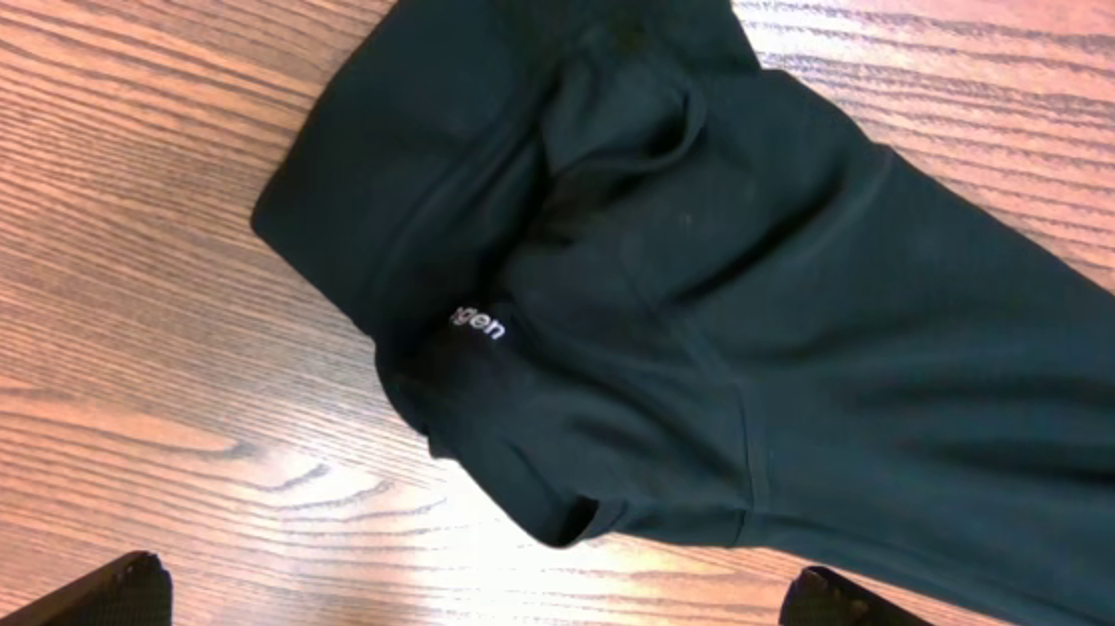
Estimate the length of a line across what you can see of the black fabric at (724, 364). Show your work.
True size ≈ 20.0 cm
Endpoints: (595, 535), (887, 150)
Size in the image = √((887 - 595)² + (535 - 150)²) = 483 px
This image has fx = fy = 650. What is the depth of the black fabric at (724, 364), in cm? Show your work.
Distance from the camera = focal length × true size / size in the image = 650 × 20.0 / 483 = 26.9 cm
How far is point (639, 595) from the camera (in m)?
0.337
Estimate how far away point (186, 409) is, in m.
0.297
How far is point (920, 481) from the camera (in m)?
0.290
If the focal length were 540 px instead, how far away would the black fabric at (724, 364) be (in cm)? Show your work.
Distance from the camera = focal length × true size / size in the image = 540 × 20.0 / 483 = 22.4 cm
